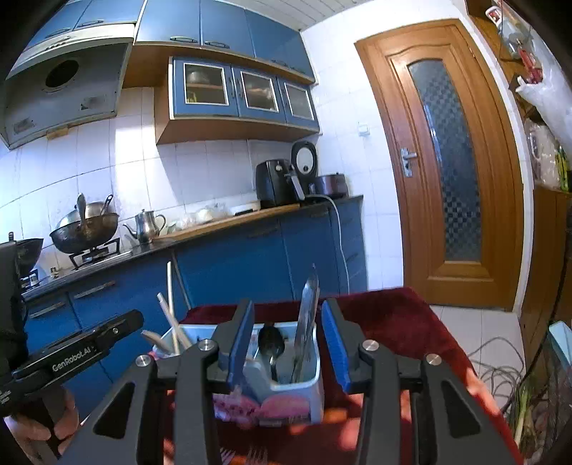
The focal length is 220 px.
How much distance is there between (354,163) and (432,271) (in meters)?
0.904

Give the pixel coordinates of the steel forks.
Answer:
(256, 456)

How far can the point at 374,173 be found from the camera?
132.2 cm

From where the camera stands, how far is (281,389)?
180mm

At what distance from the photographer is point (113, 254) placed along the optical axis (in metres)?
0.632

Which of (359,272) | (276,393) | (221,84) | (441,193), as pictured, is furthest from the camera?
(359,272)

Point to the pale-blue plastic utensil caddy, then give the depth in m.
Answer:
(304, 388), 0.180 m

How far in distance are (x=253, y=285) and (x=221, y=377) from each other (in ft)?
2.623

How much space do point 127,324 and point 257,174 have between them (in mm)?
1212

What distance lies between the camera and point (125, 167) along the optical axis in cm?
85.7

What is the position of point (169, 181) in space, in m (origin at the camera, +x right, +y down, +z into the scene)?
(-0.646, -0.369, 1.044)

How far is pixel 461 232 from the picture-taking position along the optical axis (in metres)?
1.013

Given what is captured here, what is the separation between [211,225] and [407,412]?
71.7 centimetres

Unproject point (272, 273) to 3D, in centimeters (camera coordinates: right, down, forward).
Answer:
(-6.1, 10.4, 91.6)

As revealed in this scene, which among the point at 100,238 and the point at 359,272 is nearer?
the point at 100,238

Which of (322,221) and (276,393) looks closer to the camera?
(276,393)

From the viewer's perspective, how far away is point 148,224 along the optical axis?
0.892 m

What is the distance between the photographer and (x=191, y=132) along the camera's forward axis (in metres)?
0.974

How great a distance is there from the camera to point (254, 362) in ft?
0.572
